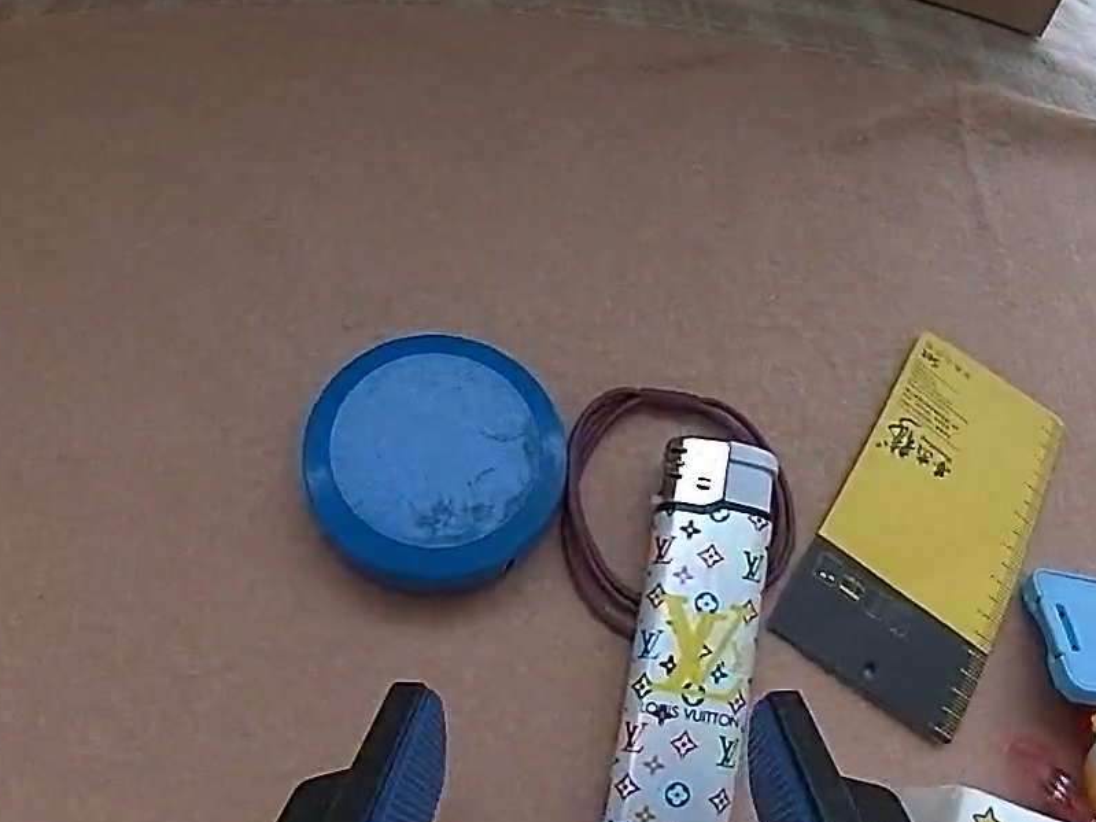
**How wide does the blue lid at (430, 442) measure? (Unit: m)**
0.05 m.

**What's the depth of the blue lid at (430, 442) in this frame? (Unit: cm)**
15 cm.

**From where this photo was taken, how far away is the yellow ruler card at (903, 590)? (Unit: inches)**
7 in.

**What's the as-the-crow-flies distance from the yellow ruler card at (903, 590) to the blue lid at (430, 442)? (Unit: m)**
0.10 m.

